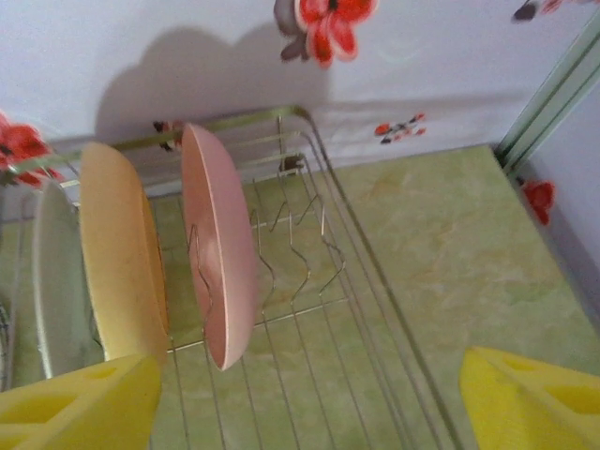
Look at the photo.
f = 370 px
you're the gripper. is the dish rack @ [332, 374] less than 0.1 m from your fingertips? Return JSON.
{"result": false}

